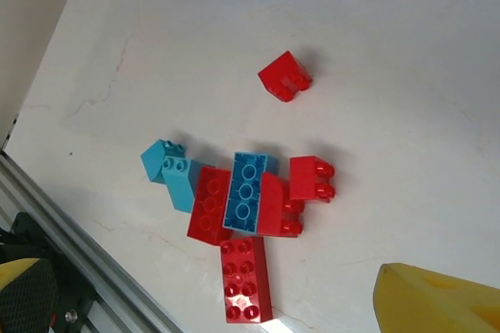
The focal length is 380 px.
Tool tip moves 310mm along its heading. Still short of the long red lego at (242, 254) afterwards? no
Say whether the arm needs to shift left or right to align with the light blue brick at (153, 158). left
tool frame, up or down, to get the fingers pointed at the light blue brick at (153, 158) down
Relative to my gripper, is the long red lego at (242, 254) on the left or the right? right
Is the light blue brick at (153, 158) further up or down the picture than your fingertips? up
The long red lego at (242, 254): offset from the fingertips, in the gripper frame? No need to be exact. right 0.02m, down 0.14m, forward 0.16m
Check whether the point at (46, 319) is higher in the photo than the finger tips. no
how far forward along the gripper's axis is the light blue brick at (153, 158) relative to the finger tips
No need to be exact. 0.25m
